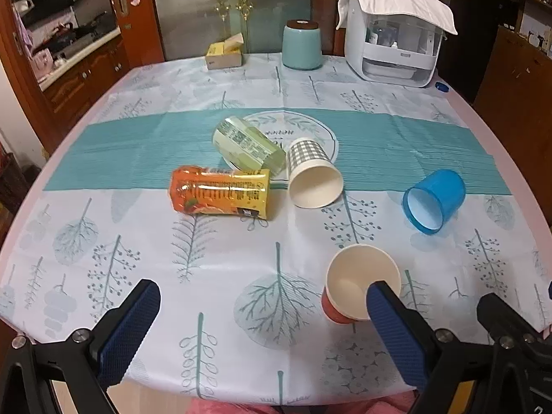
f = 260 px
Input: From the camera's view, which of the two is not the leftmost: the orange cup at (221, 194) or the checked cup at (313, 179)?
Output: the checked cup
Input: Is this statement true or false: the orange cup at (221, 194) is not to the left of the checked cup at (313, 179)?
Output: false
